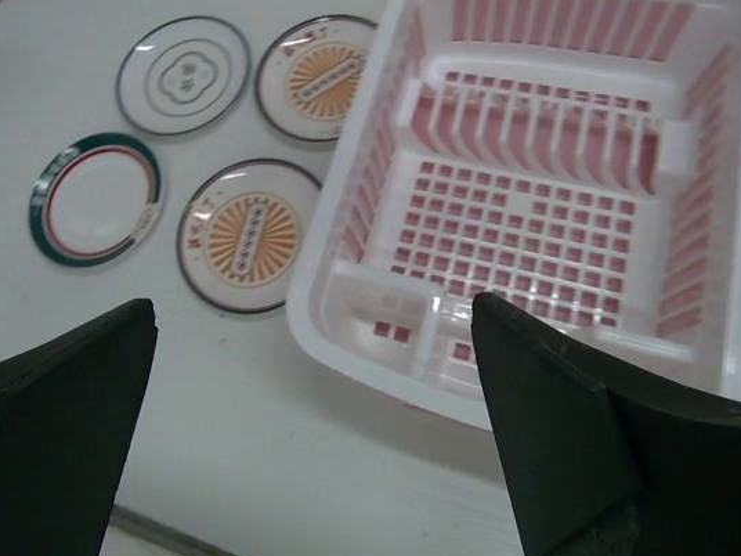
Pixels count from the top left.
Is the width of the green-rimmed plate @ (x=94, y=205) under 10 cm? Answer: No.
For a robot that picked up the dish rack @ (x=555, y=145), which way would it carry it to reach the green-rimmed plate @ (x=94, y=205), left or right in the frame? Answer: left
